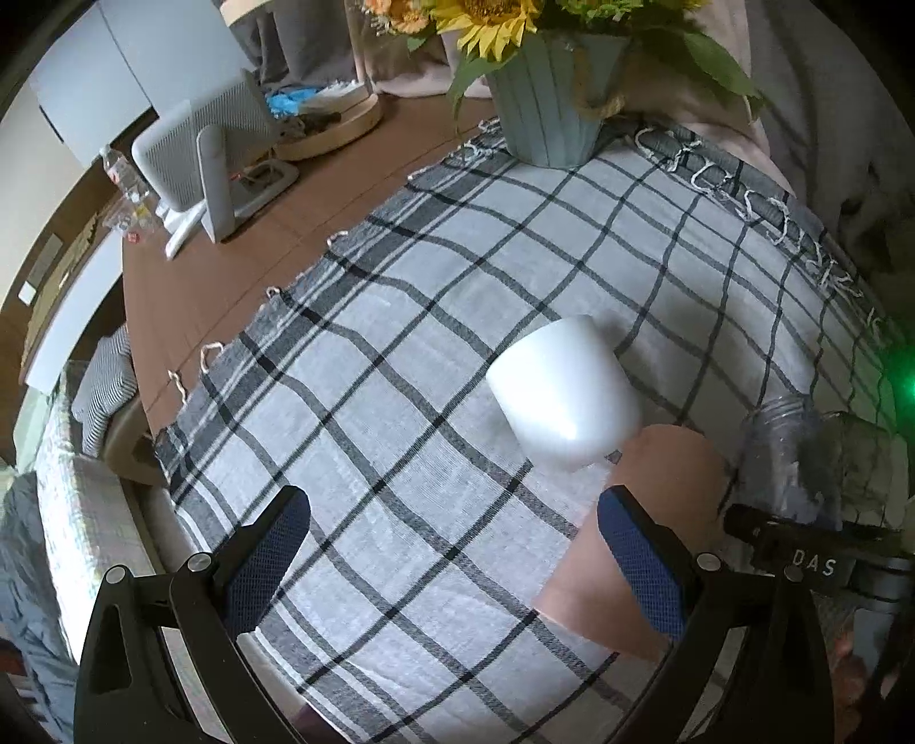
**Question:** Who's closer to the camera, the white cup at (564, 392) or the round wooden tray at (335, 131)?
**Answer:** The white cup

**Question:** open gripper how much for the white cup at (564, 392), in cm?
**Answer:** About 6.2cm

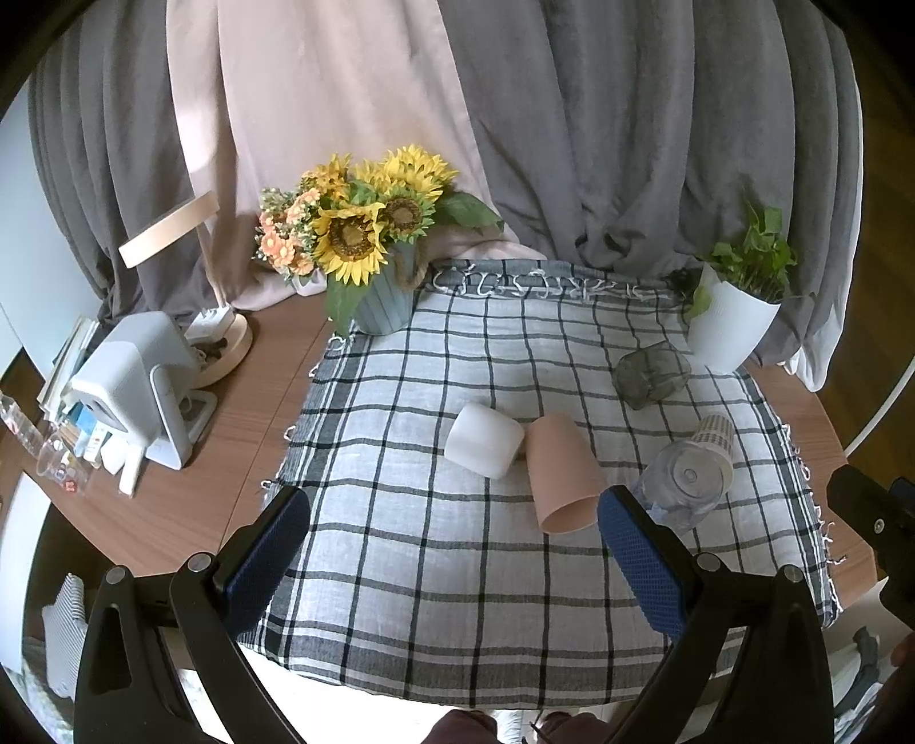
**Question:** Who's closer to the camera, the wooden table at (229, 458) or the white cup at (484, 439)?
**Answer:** The white cup

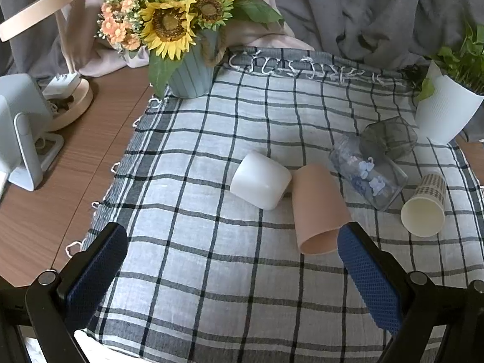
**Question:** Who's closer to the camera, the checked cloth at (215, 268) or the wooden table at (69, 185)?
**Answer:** The checked cloth

